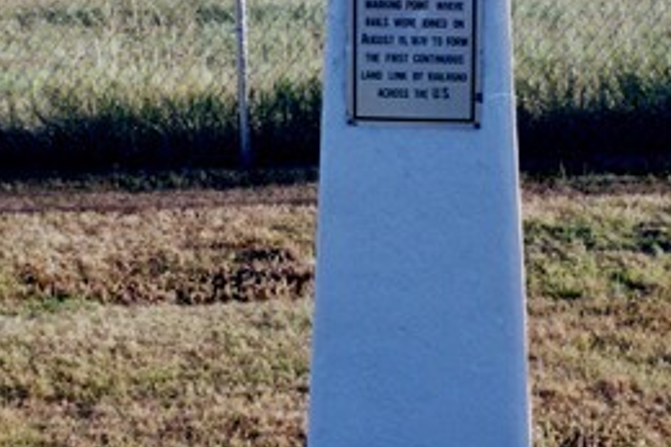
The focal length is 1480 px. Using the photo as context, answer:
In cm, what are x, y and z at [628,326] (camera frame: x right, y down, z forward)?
(114, 40, 571)

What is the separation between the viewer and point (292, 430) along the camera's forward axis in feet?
16.3

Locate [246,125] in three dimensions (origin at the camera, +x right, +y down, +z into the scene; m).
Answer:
(-0.49, -0.54, 8.31)

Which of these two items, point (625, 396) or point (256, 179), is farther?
point (256, 179)

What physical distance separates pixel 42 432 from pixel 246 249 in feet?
6.55

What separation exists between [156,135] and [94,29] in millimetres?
3429

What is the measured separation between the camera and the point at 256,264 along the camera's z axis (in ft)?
21.9

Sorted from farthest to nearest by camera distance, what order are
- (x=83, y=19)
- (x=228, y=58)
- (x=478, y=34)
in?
(x=83, y=19)
(x=228, y=58)
(x=478, y=34)

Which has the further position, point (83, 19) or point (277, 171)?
point (83, 19)

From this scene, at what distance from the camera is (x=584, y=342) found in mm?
5566

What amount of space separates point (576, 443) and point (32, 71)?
253 inches

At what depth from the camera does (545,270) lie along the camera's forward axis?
638cm

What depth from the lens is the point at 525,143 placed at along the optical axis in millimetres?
8332

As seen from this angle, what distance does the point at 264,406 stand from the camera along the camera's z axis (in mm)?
5165

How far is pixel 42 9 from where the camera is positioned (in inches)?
542

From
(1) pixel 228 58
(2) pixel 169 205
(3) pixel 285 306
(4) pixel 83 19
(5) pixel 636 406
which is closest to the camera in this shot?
(5) pixel 636 406

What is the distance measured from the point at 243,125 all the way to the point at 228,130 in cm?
23

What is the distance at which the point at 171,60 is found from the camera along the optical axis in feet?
31.0

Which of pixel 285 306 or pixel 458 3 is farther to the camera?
pixel 285 306

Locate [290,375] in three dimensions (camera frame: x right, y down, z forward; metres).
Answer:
(-0.16, 0.55, 5.43)

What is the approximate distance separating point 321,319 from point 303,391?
4.83ft

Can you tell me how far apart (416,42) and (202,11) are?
903cm

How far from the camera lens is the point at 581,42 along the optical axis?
9.89 metres
